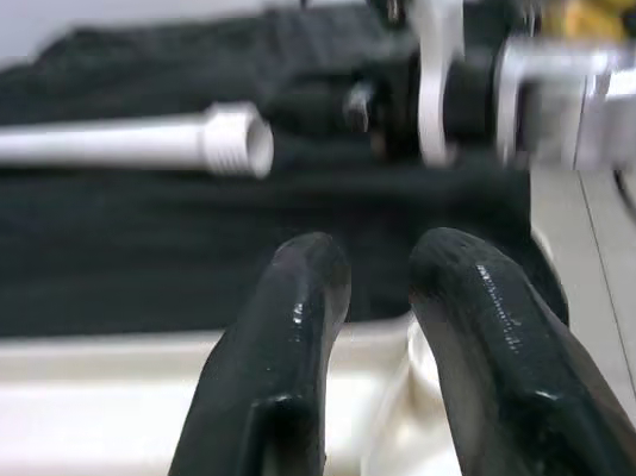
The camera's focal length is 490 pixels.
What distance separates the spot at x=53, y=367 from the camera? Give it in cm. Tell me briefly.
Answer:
Looking through the camera, the spot at x=53, y=367 is about 24.2 cm away.
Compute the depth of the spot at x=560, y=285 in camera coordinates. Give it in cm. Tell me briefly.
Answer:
From where the picture was taken, the spot at x=560, y=285 is about 26.5 cm away.
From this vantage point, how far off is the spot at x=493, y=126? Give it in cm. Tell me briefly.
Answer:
In camera coordinates, the spot at x=493, y=126 has a depth of 23.1 cm.
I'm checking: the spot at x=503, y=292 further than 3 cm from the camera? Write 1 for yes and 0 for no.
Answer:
1
